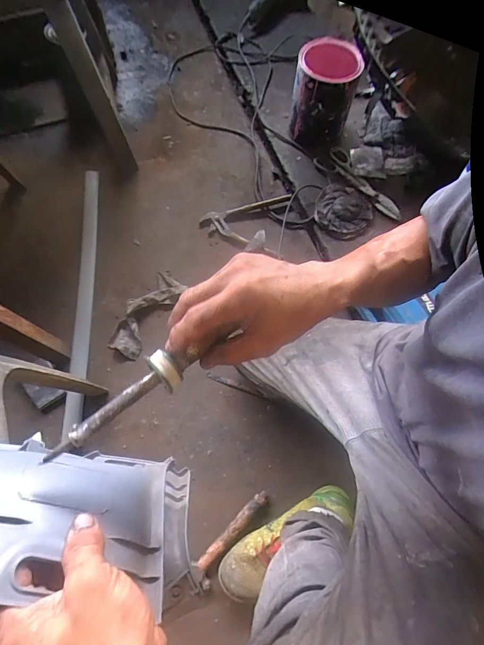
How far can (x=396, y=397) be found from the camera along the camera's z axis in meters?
0.499

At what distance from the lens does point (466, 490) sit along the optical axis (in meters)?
0.314

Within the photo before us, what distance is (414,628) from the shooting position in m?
0.311

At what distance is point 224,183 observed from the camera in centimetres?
100.7

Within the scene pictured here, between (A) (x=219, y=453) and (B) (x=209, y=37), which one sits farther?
(B) (x=209, y=37)

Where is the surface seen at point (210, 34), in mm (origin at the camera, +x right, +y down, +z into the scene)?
(-97, -902, 1141)

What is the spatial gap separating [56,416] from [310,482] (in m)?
0.549

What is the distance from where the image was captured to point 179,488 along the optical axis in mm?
427

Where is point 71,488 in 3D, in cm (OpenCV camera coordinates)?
(-13.4, 13.0, 28.7)

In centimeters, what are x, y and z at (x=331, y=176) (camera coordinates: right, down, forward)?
(23.9, -38.8, 97.1)

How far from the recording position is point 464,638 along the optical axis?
31.8cm

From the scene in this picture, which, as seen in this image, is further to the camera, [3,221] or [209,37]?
[209,37]

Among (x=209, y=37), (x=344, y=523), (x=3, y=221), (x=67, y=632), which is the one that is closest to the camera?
(x=67, y=632)

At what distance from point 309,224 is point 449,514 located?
70.9cm

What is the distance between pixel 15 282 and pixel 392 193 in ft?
3.448

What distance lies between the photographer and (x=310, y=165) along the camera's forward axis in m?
0.984

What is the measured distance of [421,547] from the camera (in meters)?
0.374

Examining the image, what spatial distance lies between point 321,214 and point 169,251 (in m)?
0.400

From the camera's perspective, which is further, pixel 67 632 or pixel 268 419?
pixel 268 419

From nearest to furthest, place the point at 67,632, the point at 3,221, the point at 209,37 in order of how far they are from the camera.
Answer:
the point at 67,632 < the point at 3,221 < the point at 209,37

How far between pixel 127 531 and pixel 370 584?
0.756ft

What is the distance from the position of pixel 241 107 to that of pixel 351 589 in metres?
1.181

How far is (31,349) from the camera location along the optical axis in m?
0.733
